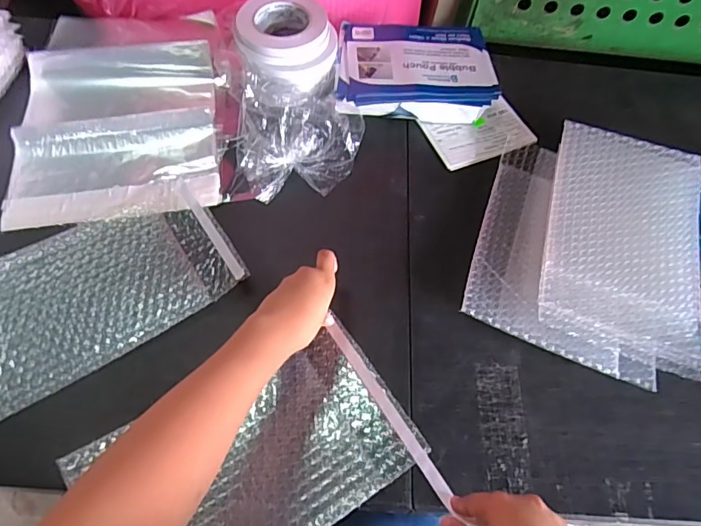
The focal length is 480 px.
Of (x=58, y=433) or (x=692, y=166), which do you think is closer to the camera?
(x=58, y=433)

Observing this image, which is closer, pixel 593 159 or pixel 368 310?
pixel 368 310

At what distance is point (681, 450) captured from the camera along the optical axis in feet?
1.685

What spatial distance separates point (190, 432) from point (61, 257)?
36.3 cm

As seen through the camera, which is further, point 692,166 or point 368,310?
point 692,166

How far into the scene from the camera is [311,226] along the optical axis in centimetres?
61.6

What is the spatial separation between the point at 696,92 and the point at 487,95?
0.414 m

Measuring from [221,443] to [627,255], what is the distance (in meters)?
0.505

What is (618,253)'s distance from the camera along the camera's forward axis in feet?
1.898

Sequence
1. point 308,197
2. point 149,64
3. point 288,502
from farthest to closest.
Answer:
point 149,64 → point 308,197 → point 288,502

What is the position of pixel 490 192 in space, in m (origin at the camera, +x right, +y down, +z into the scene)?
(0.188, -0.095, 0.642)

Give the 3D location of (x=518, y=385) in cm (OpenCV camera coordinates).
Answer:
(18.6, 13.6, 53.3)

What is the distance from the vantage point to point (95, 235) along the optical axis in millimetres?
587

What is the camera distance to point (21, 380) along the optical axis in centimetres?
49.9

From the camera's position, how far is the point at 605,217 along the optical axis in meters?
0.602

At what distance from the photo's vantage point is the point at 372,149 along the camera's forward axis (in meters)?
0.677

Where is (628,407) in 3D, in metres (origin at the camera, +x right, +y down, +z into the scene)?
(0.307, 0.160, 0.531)

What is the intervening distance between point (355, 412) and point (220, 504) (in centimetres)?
15.4

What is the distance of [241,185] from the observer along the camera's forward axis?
0.642 meters

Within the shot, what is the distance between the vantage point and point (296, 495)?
1.512ft

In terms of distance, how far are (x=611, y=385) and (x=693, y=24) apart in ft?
2.460

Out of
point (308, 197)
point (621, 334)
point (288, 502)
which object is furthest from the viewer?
point (308, 197)

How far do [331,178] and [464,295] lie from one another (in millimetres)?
241
